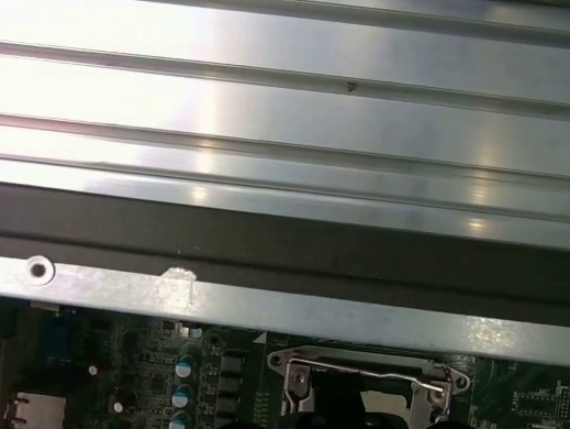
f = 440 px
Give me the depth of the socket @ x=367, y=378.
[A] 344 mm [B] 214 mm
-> B
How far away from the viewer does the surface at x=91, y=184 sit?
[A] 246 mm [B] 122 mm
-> A
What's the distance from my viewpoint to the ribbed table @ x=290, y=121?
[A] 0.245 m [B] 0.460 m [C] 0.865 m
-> A
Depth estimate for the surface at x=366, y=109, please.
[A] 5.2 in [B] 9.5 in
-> B
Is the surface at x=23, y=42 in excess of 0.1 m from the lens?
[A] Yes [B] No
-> A
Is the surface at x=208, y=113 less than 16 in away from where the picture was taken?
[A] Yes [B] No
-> A
